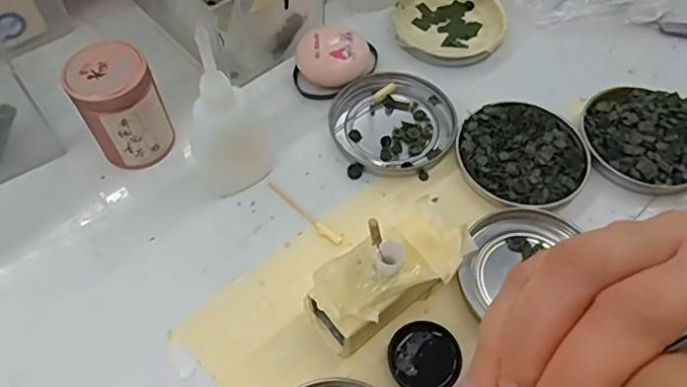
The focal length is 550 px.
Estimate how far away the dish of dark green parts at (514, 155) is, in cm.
34.0
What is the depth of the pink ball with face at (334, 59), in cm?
37.5
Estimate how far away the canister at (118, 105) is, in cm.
32.4
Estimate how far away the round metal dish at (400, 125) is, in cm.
35.6
